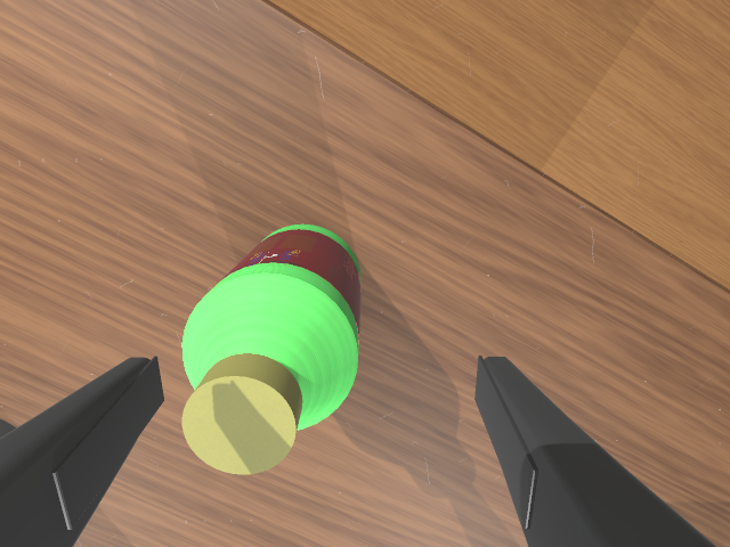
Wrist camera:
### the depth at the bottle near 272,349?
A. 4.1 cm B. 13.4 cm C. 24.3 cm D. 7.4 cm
B

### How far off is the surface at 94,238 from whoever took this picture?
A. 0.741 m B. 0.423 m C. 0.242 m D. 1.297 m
C

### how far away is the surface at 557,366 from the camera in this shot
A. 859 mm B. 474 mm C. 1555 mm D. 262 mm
D

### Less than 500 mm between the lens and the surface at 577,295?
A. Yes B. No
A

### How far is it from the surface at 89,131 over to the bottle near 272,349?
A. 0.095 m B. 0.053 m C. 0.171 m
C

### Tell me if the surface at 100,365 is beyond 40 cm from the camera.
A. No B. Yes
A

